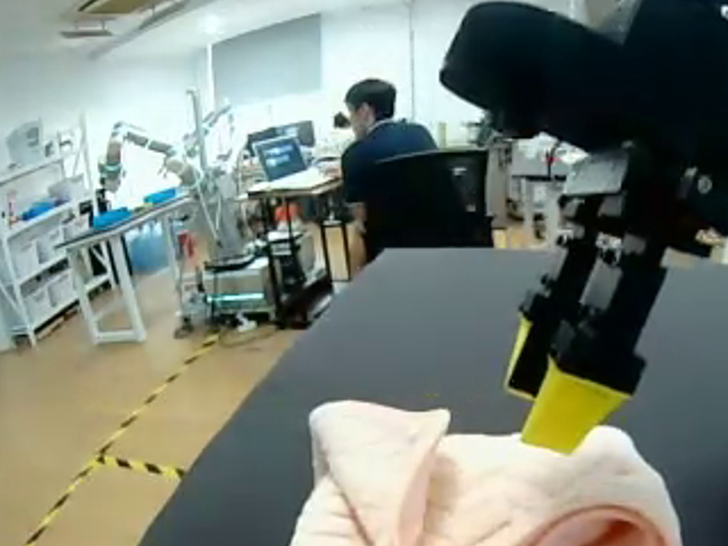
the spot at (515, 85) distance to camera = 13.9 cm
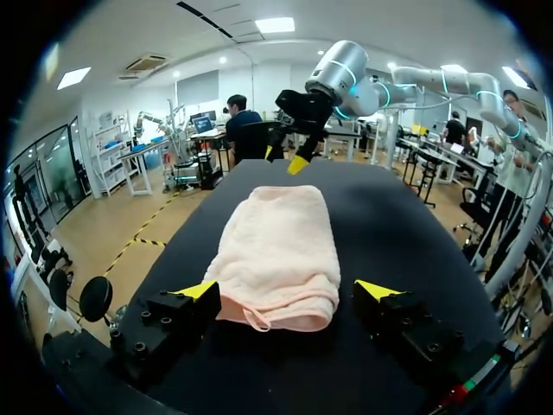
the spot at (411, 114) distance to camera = 301.8 cm
